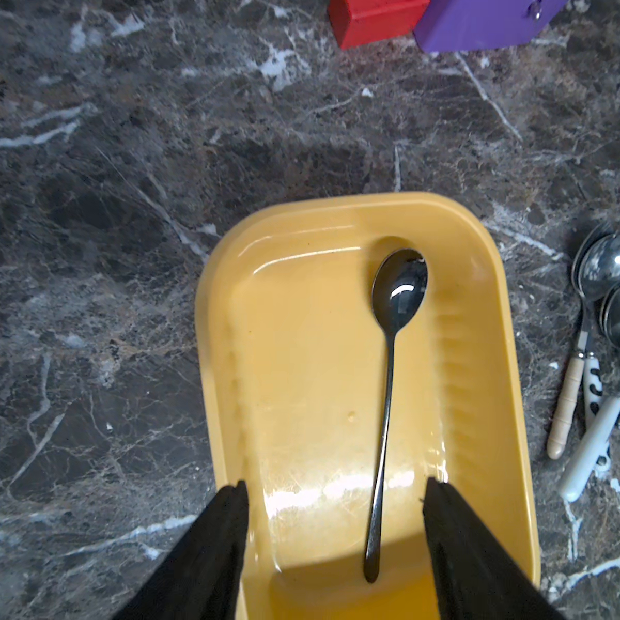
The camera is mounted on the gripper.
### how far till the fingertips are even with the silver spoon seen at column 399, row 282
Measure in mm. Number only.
141

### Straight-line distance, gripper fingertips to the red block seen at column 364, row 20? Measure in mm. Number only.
253

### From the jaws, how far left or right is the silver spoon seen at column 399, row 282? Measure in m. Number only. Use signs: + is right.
0.043

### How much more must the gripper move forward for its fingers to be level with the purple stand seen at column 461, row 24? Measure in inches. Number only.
9.1

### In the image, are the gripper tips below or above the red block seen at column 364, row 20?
Below.

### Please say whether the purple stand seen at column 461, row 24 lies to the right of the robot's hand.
Yes.

